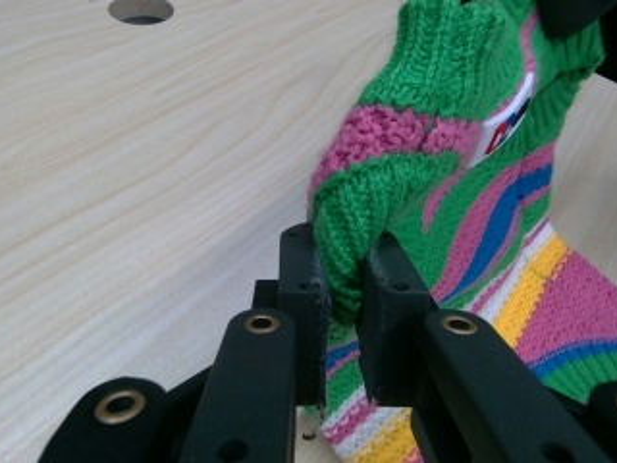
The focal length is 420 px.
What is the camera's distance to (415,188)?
9.5 centimetres

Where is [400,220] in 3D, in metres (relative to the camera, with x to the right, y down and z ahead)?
(0.024, -0.003, 0.110)

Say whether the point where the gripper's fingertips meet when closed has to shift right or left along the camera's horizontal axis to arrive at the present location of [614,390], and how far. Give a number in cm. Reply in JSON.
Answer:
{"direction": "right", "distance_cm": 3.6}

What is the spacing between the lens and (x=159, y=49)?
0.30m

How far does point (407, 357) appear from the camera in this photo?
0.261 ft

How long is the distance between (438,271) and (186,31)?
270 mm

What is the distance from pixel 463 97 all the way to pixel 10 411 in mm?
183

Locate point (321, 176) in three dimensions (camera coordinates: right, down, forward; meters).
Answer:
(0.003, -0.013, 0.096)

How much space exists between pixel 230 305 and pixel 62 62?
21.3 centimetres

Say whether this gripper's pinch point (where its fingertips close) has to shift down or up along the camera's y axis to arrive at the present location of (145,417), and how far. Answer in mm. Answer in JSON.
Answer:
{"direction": "down", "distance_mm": 17}

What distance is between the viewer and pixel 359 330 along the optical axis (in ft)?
0.31

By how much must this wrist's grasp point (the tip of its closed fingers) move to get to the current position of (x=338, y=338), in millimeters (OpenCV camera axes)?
(1, 20, -7)

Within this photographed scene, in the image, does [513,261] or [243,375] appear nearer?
[243,375]

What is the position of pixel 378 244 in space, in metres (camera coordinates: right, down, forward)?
(0.016, 0.003, 0.096)

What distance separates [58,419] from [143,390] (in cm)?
12.4

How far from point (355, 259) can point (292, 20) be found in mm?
316

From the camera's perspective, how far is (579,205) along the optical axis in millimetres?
264

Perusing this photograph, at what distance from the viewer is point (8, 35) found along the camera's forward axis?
28.3 cm

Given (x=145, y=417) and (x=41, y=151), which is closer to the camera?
(x=145, y=417)

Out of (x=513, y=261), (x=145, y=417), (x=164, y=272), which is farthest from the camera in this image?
(x=513, y=261)

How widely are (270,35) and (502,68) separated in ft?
0.88

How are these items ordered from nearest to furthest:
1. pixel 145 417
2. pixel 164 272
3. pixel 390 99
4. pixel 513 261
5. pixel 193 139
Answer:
pixel 145 417, pixel 390 99, pixel 164 272, pixel 513 261, pixel 193 139

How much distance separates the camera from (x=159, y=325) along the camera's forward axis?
0.586 feet

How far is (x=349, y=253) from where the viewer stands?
0.09m

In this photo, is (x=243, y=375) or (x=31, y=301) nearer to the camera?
(x=243, y=375)

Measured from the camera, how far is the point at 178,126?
0.25 meters

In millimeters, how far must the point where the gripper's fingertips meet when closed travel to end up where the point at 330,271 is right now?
20
